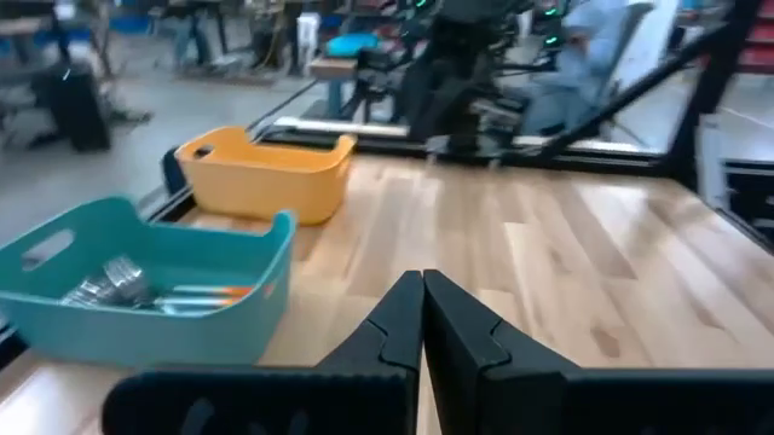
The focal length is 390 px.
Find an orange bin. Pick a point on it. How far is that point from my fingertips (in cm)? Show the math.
Where the fingertips would meet: at (425, 289), depth ≈ 11.0 cm
Orange bin: at (250, 179), depth ≈ 45.2 cm
Forward = object depth - fingertip depth = 45.2 - 11.0 = 34.2 cm
Right of the fingertips ≈ -17.0 cm
Down from the fingertips ≈ -6.7 cm
Total distance = sqrt(forward^2 + right^2 + down^2) = sqrt(34.2^2 + (-17.0)^2 + (-6.7)^2) = 38.8 cm
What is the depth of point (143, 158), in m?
2.868
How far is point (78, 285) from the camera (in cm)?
33.9
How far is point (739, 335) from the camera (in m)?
0.344
